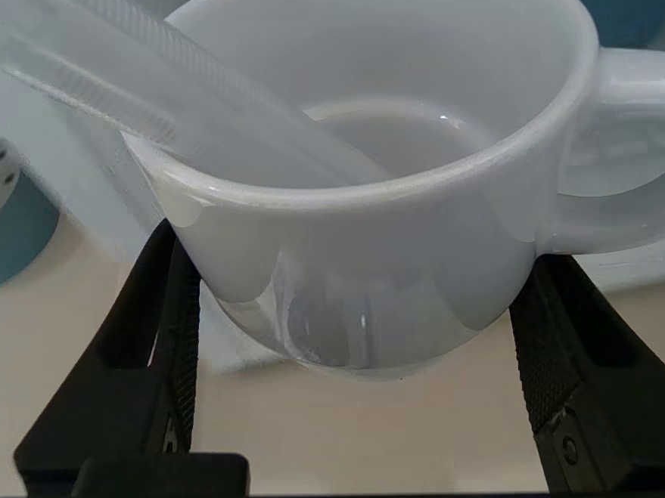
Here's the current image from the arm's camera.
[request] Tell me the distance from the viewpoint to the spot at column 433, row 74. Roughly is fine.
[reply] Roughly 12 centimetres.
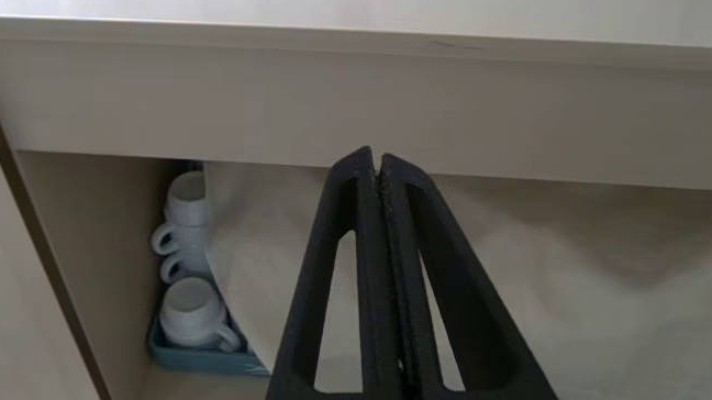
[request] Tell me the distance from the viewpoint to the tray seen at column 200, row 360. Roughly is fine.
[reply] Roughly 79 centimetres.
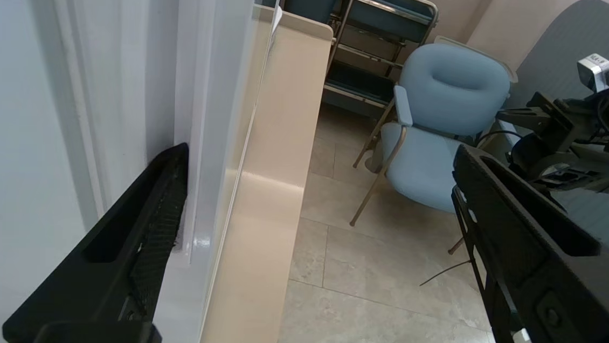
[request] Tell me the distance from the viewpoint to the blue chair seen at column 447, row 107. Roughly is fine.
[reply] Roughly 165 centimetres.
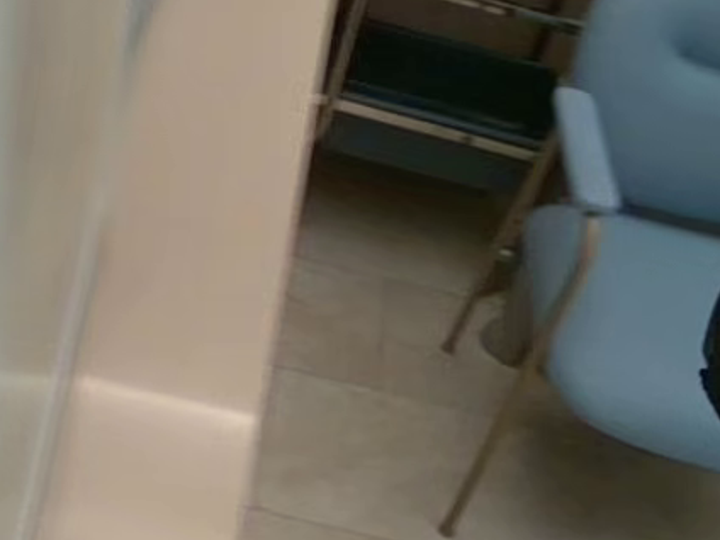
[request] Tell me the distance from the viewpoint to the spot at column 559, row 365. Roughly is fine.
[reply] Roughly 148 centimetres.
